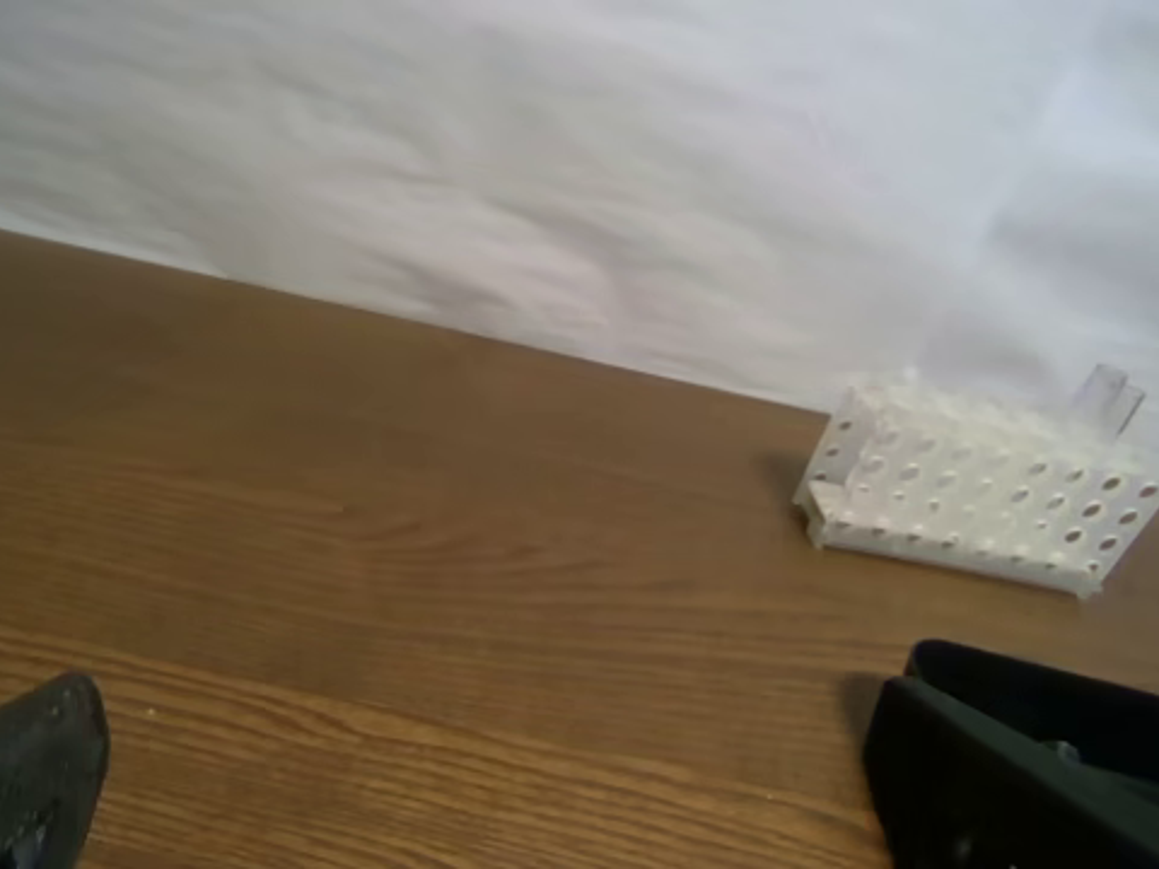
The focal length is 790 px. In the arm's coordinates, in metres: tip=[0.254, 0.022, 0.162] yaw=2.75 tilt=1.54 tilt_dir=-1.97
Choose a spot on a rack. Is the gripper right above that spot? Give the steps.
Rack: pixel (981, 479)
Spot straight below the gripper: below the picture
Offset right in the picture: about 0.289 m
Offset up in the picture: about 0.324 m
Picture right, in the arm's axes = (cos(yaw), sin(yaw)) = (cos(2.75), sin(2.75)) = (-0.924, 0.382)
Picture up, in the arm's axes = (-sin(yaw), cos(yaw)) = (-0.382, -0.924)
Move = offset right * picture right + offset up * picture up = 0.289 * (-0.924, 0.382) + 0.324 * (-0.382, -0.924) = (-0.391, -0.189) m
New position = tip + move = (0.254, 0.022) + (-0.391, -0.189) = (-0.137, -0.167) m
Length of the move = sqrt((-0.391)^2 + (-0.189)^2) = 0.434 m
Lined up (within 0.02 m)? 0.434 >= 0.02, so no
